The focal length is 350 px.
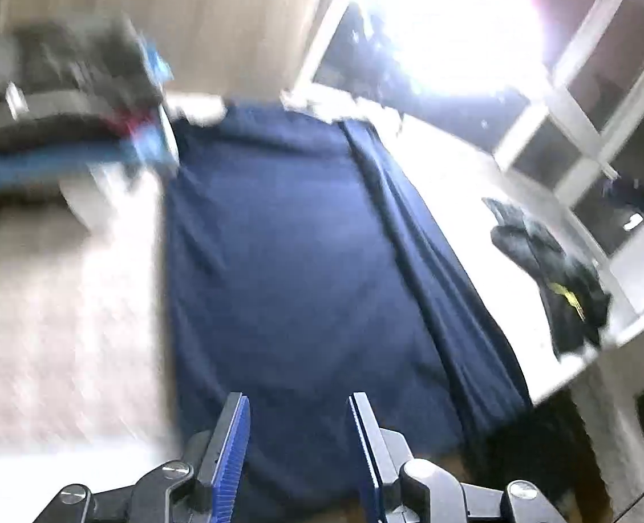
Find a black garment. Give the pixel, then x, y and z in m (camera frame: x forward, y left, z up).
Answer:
(555, 278), at (0.589, -0.467, -0.017)

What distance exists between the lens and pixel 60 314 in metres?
0.204

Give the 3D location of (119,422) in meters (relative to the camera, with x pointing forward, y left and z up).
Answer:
(0.177, 0.128, -0.098)

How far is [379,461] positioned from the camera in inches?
2.94

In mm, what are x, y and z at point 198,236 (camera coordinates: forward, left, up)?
(315, 115, 25)

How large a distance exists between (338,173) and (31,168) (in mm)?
408

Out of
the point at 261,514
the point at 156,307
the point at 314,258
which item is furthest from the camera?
the point at 314,258

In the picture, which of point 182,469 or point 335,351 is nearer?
point 182,469

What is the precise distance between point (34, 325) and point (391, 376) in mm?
300

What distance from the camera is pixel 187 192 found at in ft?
1.146

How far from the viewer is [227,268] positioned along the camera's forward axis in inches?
11.95

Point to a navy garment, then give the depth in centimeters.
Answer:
(292, 266), 34.0 centimeters

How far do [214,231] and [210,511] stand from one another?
0.960 ft

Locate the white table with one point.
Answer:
(452, 163)

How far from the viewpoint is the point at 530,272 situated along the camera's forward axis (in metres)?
0.614

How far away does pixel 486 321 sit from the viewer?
418mm

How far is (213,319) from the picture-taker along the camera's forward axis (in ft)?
0.860

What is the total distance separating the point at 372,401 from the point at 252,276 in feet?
0.496

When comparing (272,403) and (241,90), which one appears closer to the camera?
(272,403)

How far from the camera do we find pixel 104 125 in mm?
242
